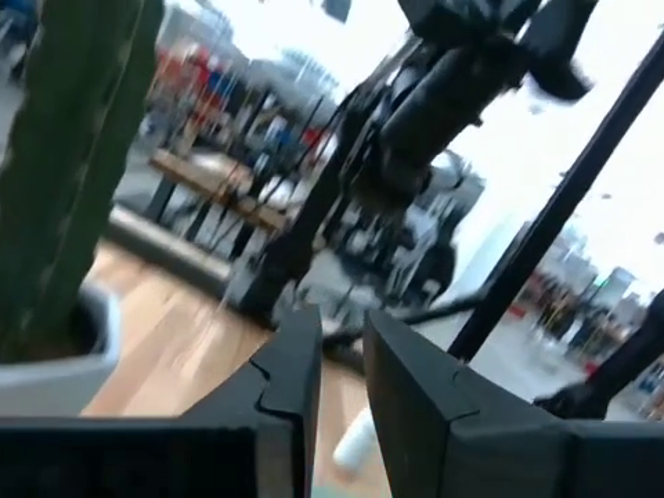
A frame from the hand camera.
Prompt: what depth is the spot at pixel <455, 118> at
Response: around 38.6cm

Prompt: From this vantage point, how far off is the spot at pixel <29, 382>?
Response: around 21.9cm

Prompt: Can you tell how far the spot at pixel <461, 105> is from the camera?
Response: around 37.8cm

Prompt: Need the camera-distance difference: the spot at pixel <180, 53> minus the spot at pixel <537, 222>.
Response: around 402.6cm

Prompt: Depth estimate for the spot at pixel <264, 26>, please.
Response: around 483.1cm

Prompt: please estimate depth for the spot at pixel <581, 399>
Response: around 86.8cm

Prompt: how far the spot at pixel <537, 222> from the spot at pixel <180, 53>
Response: around 496.0cm

